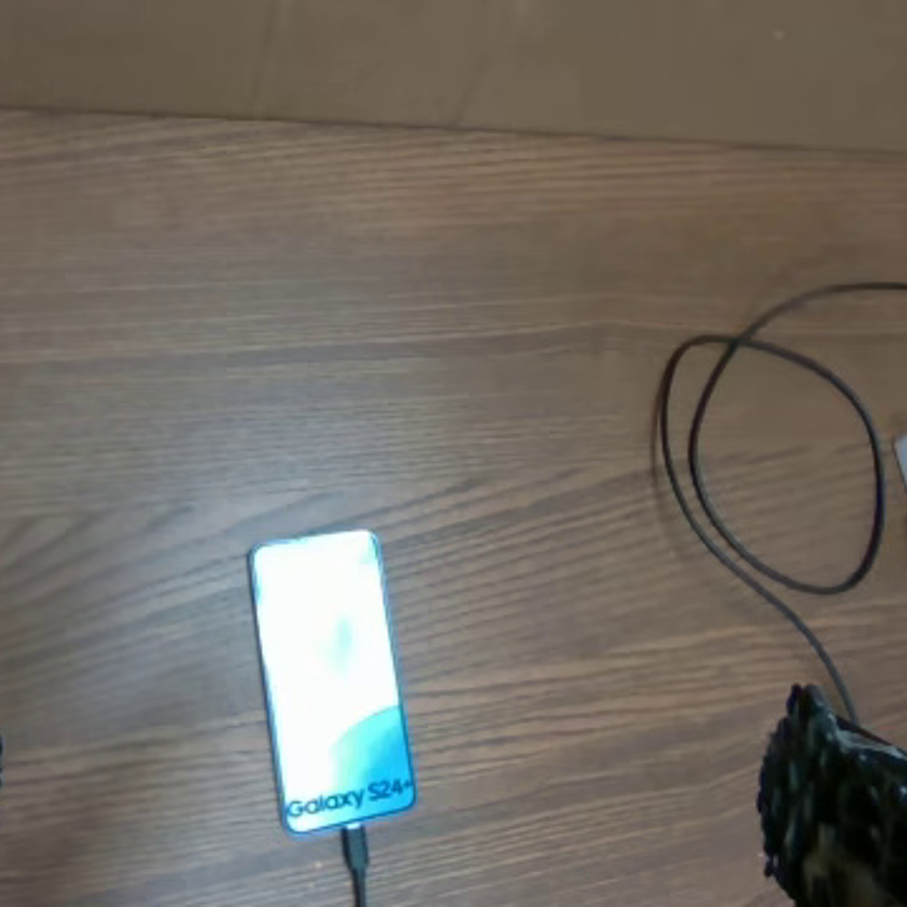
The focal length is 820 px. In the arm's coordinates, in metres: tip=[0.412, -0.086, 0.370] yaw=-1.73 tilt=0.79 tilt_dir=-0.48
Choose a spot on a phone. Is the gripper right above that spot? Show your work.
Phone: pixel (341, 731)
Spot straight below the gripper: (169, 704)
Gap right in the image ≈ 0.094 m
Gap up in the image ≈ -0.013 m
Image right, in the arm's axes = (cos(yaw), sin(yaw)) = (cos(-1.73), sin(-1.73)) = (-0.159, -0.987)
Image up, in the arm's axes = (-sin(yaw), cos(yaw)) = (0.987, -0.159)
Move = gap right × image right + gap up × image up = 0.094 × (-0.159, -0.987) + (-0.013) × (0.987, -0.159) = (-0.028, -0.091) m
New position = tip + move = (0.412, -0.086) + (-0.028, -0.091) = (0.384, -0.177) m
Length of the move = √((-0.028)² + (-0.091)²) = 0.095 m
Lined up (within 0.02 m)? 0.095 ≥ 0.02, so no
